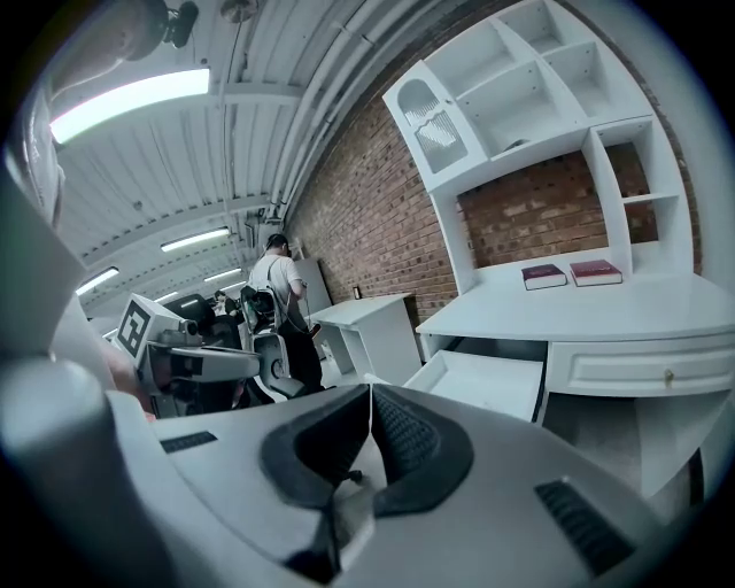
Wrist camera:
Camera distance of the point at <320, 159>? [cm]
175cm

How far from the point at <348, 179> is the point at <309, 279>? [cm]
145cm

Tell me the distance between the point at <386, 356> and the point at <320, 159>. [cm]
229cm

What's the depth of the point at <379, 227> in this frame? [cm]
145cm

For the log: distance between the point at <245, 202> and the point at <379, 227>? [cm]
244cm

